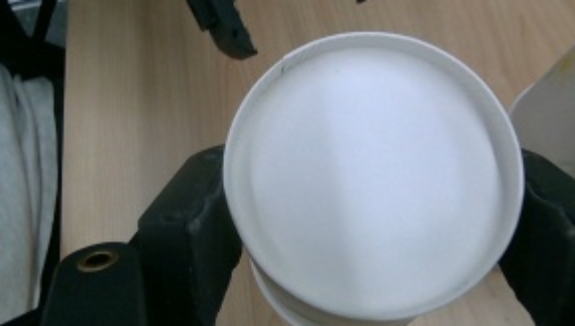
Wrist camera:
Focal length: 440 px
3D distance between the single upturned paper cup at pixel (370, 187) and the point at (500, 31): 29.0 cm
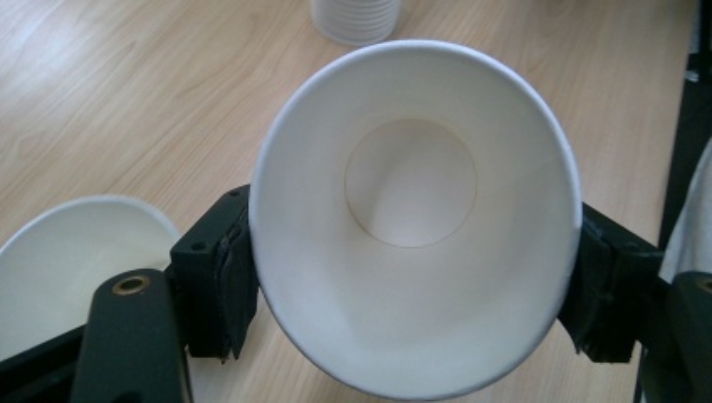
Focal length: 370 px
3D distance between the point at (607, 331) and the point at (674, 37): 40.3 cm
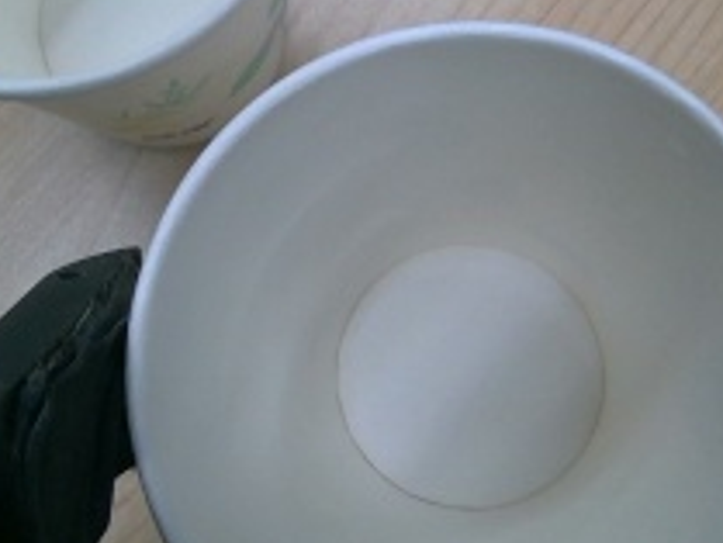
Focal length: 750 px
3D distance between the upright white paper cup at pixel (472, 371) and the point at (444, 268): 2.0 cm
